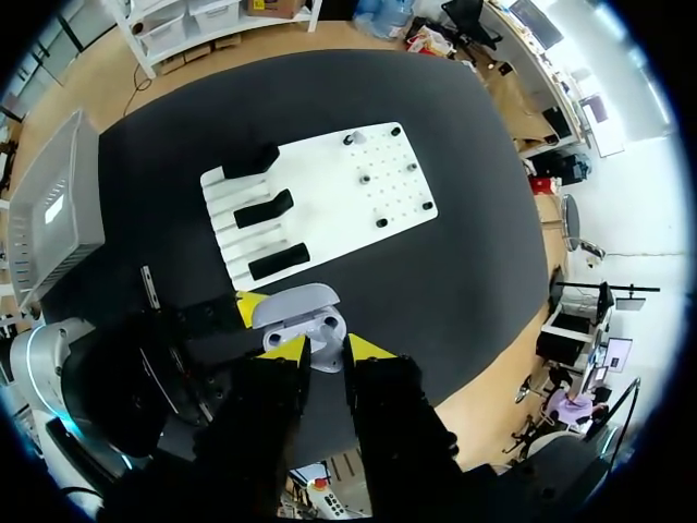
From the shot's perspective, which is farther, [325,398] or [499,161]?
[499,161]

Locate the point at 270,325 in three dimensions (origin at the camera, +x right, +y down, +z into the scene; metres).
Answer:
(-0.037, 0.041, 0.126)

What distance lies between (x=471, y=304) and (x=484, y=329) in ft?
0.238

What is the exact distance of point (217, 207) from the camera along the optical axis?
0.813ft

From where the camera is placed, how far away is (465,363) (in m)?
0.340

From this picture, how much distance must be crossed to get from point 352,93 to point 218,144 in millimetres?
213

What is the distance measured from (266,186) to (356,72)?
25.5cm

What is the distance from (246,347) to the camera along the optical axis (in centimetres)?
25.9

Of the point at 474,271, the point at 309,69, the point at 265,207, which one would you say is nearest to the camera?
the point at 265,207

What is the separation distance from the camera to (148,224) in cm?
23.2

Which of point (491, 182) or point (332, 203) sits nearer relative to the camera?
point (332, 203)

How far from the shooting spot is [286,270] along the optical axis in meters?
0.269

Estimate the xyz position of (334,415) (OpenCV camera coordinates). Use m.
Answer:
(0.000, 0.242, 0.284)

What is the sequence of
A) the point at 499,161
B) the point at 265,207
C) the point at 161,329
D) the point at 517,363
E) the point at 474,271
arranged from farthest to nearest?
the point at 517,363 → the point at 499,161 → the point at 474,271 → the point at 265,207 → the point at 161,329

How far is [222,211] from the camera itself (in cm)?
24.9

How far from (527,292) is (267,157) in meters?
0.577

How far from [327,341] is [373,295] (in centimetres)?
18.5

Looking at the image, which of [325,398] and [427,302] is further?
[427,302]

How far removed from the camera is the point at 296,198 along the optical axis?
0.886 ft

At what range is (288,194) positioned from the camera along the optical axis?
0.229 m

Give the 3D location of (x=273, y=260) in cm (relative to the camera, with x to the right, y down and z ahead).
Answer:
(-6.5, 0.7, 24.2)

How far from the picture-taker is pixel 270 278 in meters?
0.264

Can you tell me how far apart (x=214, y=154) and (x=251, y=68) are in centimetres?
16.8
